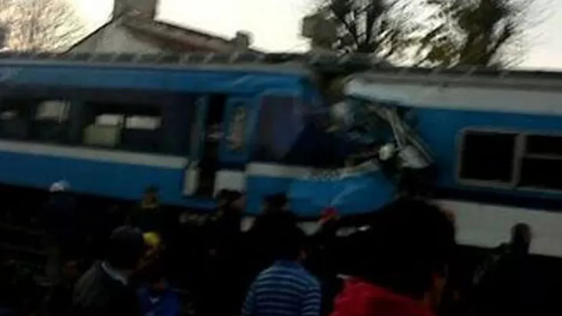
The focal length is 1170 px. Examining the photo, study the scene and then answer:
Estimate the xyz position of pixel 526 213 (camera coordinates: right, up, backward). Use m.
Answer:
(2.81, -0.64, -13.31)

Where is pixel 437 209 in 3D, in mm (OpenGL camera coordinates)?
(501, -164, -3728)

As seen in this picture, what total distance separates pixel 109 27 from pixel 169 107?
78.5ft

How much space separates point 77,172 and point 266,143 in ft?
12.5

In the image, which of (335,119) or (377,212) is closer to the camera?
(377,212)

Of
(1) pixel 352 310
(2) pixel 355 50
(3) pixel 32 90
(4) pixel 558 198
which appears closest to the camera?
(1) pixel 352 310

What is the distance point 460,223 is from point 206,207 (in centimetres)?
400

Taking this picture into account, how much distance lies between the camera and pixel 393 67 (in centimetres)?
1555

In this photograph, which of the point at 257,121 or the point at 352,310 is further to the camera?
the point at 257,121

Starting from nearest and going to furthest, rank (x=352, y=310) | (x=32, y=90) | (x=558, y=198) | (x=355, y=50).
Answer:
(x=352, y=310), (x=558, y=198), (x=32, y=90), (x=355, y=50)

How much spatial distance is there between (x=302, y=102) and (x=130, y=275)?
32.1 ft

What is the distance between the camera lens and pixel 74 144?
713 inches

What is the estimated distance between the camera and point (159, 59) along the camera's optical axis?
17.5 metres

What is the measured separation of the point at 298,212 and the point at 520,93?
3059 mm

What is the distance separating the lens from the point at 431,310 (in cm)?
364

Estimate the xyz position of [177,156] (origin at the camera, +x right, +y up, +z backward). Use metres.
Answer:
(-1.46, 0.02, -16.52)

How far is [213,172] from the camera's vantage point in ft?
53.2

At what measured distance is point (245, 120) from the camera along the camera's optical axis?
1573 cm

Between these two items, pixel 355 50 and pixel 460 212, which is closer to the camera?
pixel 460 212

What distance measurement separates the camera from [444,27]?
32.5 metres

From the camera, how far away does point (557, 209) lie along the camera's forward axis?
43.2ft

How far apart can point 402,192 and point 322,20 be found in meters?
25.6

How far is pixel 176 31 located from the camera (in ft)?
135
